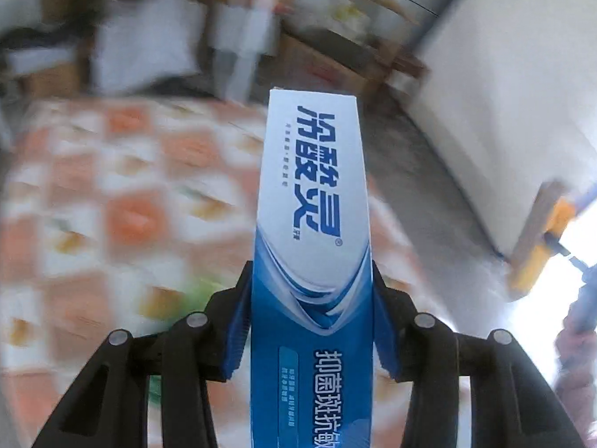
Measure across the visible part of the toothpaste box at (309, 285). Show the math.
Physical size ≈ 4.5 cm
Endpoints: (252, 285), (371, 286)
Size in the image = √((371 - 252)² + (286 - 285)²) = 119 px
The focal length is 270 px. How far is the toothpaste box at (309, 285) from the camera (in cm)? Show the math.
Depth = focal length × physical size / size in the image = 270 × 4.5 / 119 = 10.2 cm
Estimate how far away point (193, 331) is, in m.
0.070
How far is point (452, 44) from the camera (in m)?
1.371
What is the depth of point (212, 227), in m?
0.316
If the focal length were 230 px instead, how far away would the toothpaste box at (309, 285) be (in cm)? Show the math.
Depth = focal length × physical size / size in the image = 230 × 4.5 / 119 = 8.7 cm
